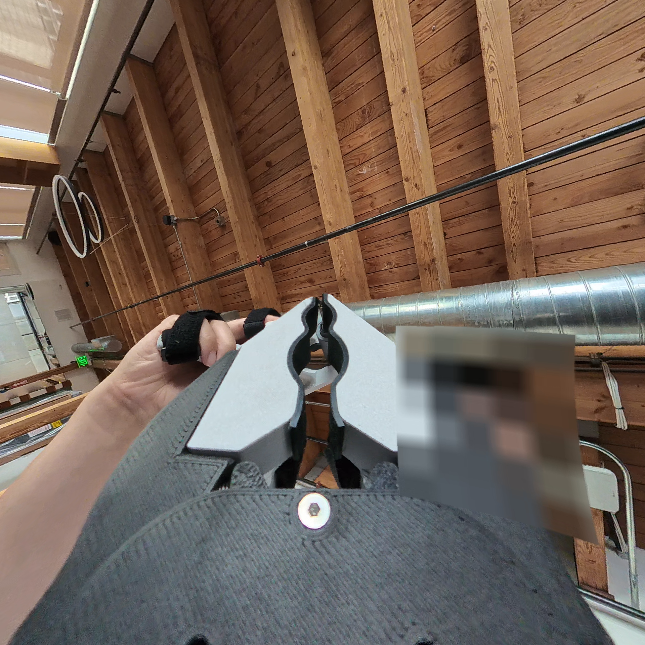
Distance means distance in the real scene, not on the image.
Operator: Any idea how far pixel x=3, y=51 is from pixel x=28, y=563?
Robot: 18.0 ft
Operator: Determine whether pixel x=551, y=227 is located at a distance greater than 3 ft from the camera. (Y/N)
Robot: Y
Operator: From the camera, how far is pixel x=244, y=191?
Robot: 9.9 ft
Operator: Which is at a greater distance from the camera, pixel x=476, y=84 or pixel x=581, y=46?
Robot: Pixel x=476, y=84
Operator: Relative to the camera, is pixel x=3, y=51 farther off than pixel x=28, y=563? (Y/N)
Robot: Y
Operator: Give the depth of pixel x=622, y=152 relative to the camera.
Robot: 4.7 ft
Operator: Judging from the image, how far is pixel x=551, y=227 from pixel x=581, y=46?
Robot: 3.0 ft
